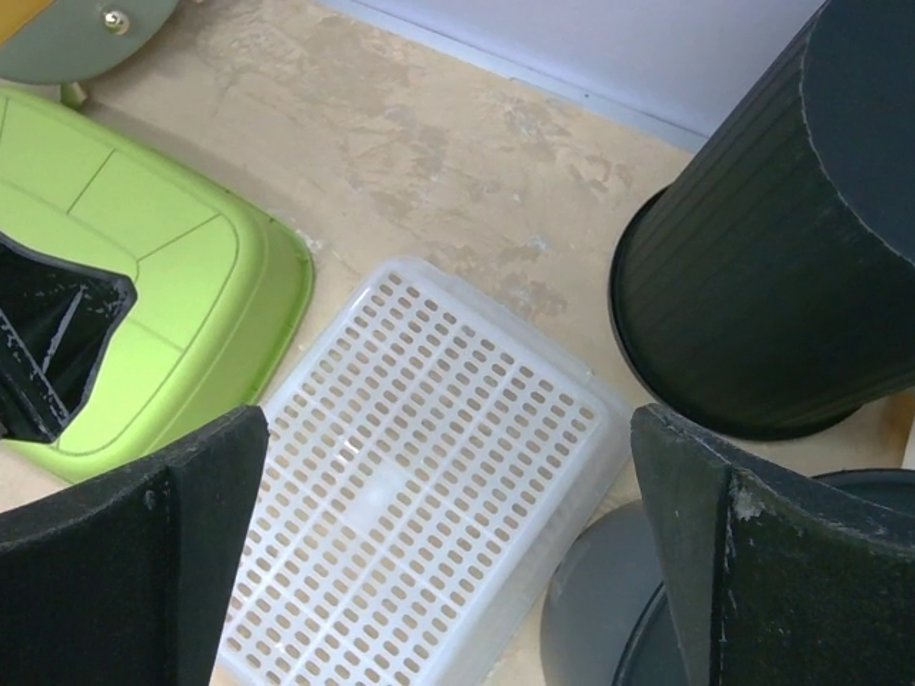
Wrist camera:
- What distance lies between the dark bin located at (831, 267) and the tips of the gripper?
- About 22 cm.
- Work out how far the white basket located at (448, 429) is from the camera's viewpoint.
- About 41 cm.
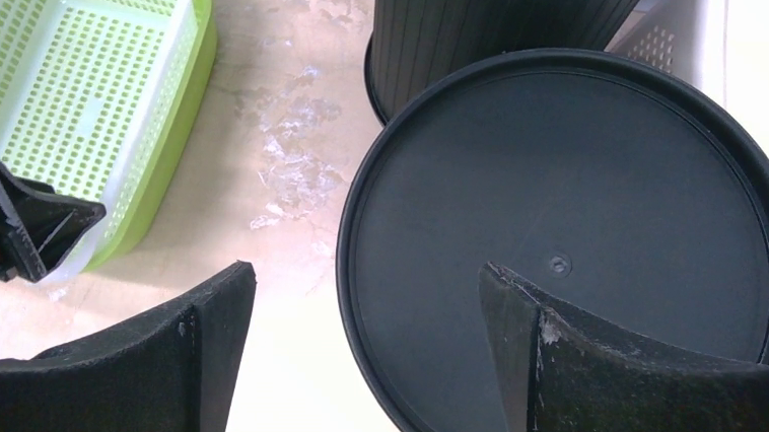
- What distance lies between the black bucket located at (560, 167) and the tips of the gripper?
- About 15 cm.
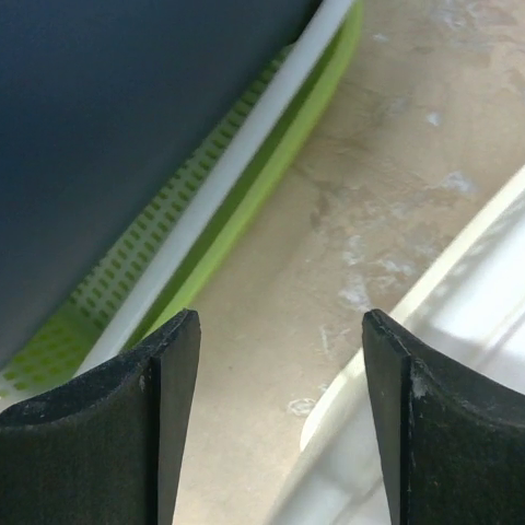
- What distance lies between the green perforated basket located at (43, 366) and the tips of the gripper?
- About 23 cm.
